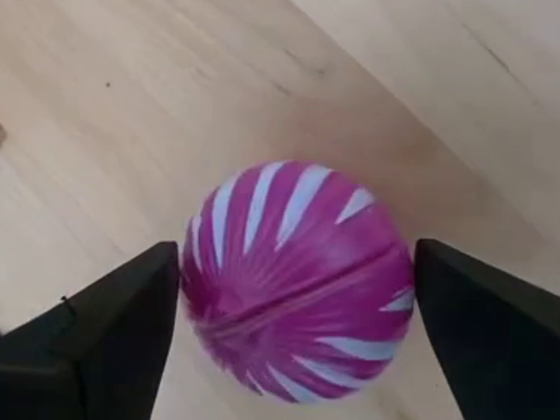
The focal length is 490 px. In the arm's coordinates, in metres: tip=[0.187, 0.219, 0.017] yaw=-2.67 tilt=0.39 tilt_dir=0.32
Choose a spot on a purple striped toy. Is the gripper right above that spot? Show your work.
Purple striped toy: at (297, 263)
Spot straight below the gripper: (295, 261)
Offset right in the image: about 0.004 m
Offset up in the image: about 0.006 m
Image right, in the arm's axes = (cos(yaw), sin(yaw)) = (cos(-2.67), sin(-2.67)) = (-0.891, -0.454)
Image up, in the arm's axes = (-sin(yaw), cos(yaw)) = (0.454, -0.891)
Move = offset right * image right + offset up * image up = 0.004 * (-0.891, -0.454) + 0.006 * (0.454, -0.891) = (-0.001, -0.007) m
Goal = tip + move = (0.187, 0.219) + (-0.001, -0.007) = (0.186, 0.212) m
Length of the move = sqrt((-0.001)^2 + (-0.007)^2) = 0.007 m
Lined up (within 0.02 m)? 0.007 < 0.02, so yes
